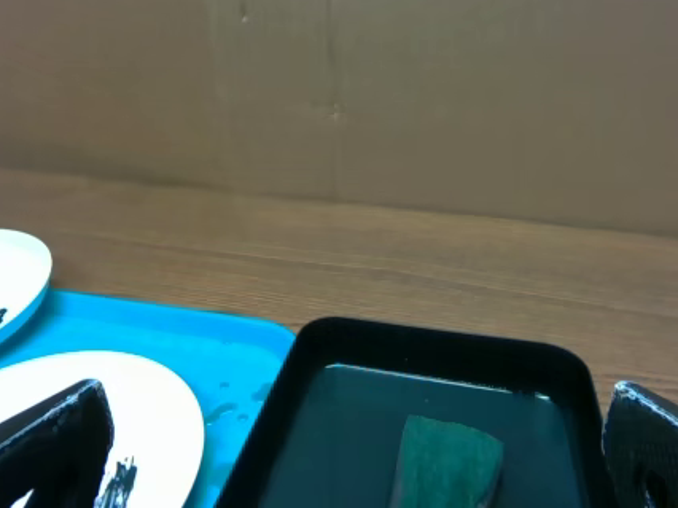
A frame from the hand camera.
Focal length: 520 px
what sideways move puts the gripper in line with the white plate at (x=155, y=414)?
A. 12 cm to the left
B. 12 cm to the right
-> A. 12 cm to the left
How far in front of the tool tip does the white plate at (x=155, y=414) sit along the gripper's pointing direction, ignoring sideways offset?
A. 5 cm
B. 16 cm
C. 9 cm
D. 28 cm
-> B. 16 cm
